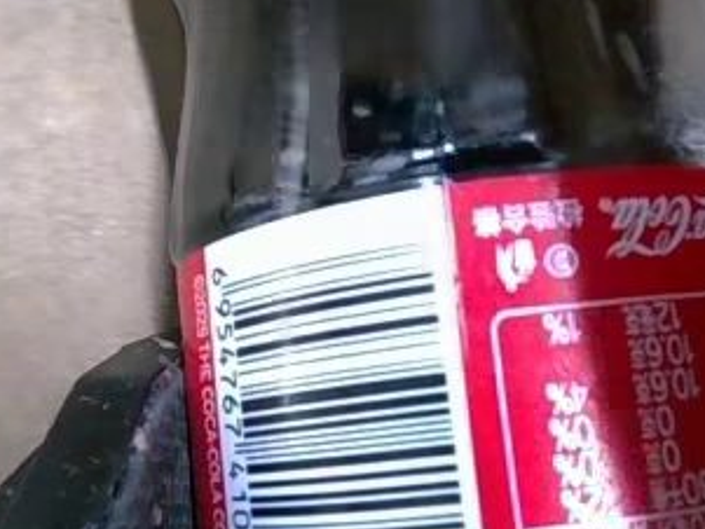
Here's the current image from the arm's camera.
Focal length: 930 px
What distance separates the spot at (312,76) from the camera? (Unit: cm) A rough figure will do.

Around 8 cm

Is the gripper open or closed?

Can't tell; only one dark finger-like part shows

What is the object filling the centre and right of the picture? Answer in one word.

Bottle

Estimate, in the real 3D scene, the distance from the cola bottle at (490,167) to the spot at (155,499). (Unit: cm) A rough figure will do.

Around 4 cm

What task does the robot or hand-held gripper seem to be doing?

Handling a drink bottle

